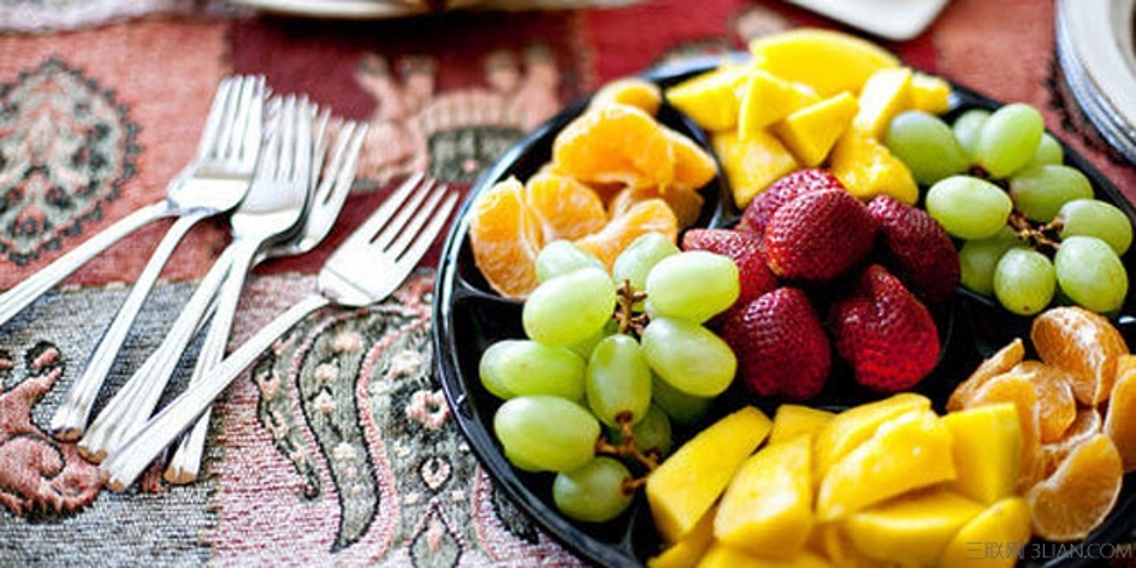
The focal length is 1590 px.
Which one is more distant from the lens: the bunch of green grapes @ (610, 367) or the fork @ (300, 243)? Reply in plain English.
Of the bunch of green grapes @ (610, 367) and the fork @ (300, 243), the more distant from the viewpoint is the fork.
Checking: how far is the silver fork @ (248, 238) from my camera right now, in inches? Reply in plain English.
The distance between the lens and the silver fork @ (248, 238) is 25.1 inches.
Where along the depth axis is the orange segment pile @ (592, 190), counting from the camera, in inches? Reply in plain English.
The depth of the orange segment pile @ (592, 190) is 24.9 inches.
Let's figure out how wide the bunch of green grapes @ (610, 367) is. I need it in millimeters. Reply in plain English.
The true width of the bunch of green grapes @ (610, 367) is 88 millimeters.
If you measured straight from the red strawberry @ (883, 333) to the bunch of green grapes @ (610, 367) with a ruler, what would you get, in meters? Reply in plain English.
The Euclidean distance from the red strawberry @ (883, 333) to the bunch of green grapes @ (610, 367) measures 0.096 meters.
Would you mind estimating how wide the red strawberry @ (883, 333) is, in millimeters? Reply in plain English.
The red strawberry @ (883, 333) is approximately 42 millimeters in width.
